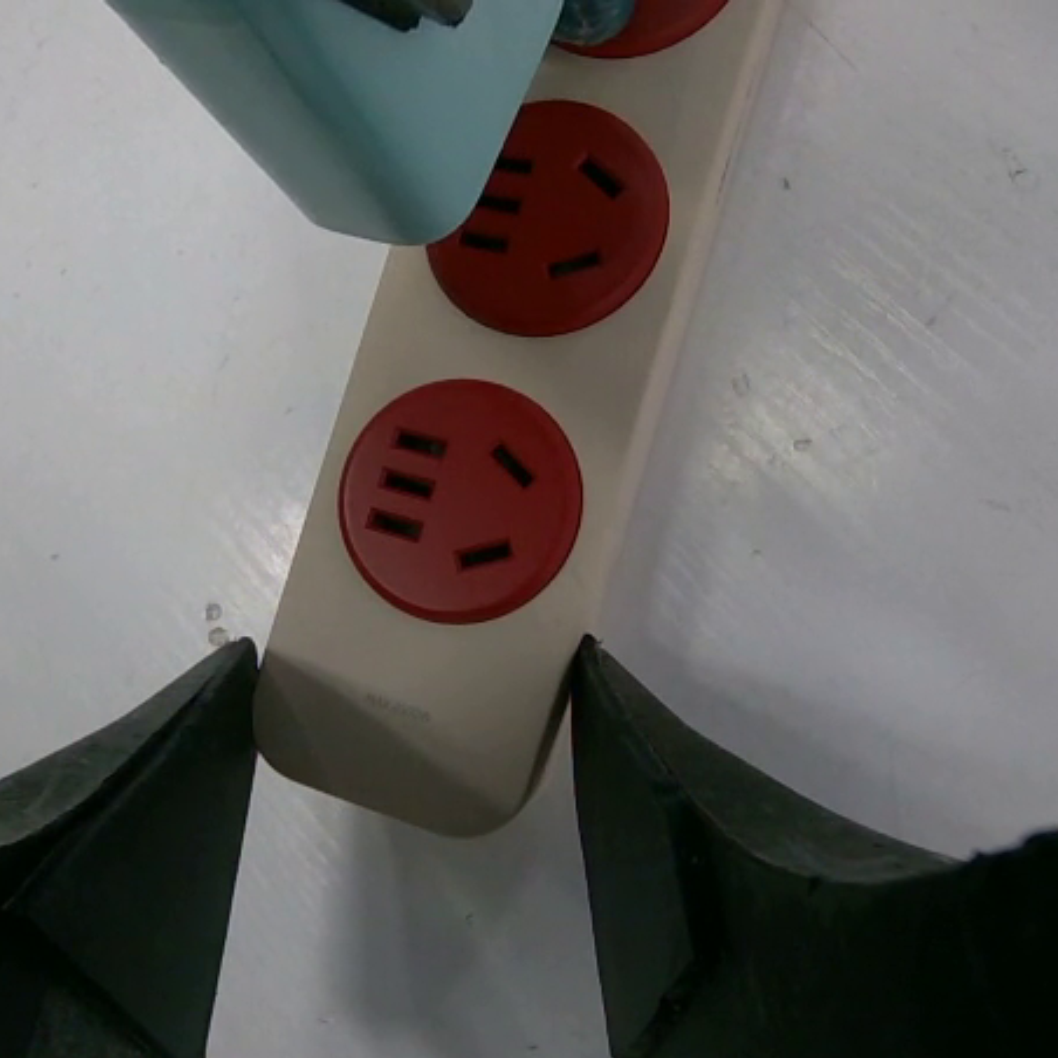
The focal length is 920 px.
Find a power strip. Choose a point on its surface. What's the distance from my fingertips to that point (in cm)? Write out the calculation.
Where the fingertips would meet: pixel (413, 671), depth ≈ 14.9 cm
Power strip: pixel (415, 719), depth ≈ 13.7 cm
Ahead = object depth - fingertip depth = 13.7 - 14.9 = -1.2 cm
Right of the fingertips ≈ 0.1 cm
Down from the fingertips ≈ 0.6 cm
Total distance = sqrt(ahead^2 + right^2 + down^2) = sqrt((-1.2)^2 + 0.1^2 + 0.6^2) = 1.3 cm
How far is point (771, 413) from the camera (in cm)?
15.5
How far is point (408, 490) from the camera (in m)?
0.139
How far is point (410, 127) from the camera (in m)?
0.096
